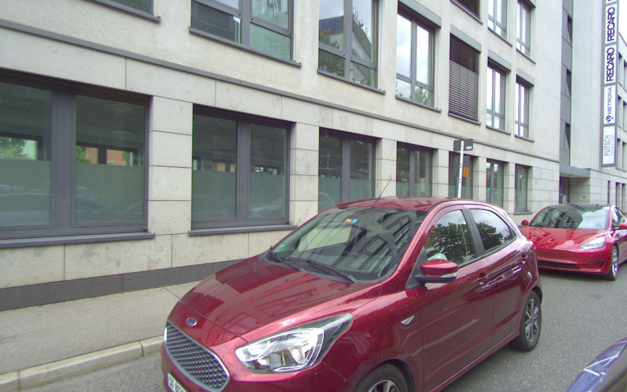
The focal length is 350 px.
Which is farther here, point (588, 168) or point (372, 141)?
point (588, 168)

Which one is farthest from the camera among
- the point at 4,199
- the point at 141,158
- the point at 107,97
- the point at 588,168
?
the point at 588,168

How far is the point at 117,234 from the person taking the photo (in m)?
4.93

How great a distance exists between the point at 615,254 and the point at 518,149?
346 inches

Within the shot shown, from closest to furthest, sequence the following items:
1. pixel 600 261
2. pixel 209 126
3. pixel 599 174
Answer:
pixel 600 261 < pixel 209 126 < pixel 599 174

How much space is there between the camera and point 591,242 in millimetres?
6807

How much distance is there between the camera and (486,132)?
12.5 m

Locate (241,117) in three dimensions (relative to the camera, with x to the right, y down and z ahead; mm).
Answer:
(-1295, -1371, 6363)

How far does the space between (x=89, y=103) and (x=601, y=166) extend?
2991 centimetres

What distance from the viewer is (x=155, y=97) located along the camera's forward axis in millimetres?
5218

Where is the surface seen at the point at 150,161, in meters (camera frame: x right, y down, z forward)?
(-2.45, -0.51, 5.30)

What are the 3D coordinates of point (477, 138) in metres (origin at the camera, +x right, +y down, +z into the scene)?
(5.55, -1.89, 11.99)

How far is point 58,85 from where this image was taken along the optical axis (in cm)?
460

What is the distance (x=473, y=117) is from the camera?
40.5ft

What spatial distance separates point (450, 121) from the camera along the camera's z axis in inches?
427

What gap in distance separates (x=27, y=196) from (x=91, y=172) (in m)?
0.77

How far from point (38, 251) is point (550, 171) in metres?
19.6

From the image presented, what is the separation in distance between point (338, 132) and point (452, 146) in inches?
187

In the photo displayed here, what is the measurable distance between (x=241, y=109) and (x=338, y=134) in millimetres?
2601

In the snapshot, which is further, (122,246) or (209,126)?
(209,126)

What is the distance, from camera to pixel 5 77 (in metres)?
4.26

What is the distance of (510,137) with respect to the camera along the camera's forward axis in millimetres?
13967
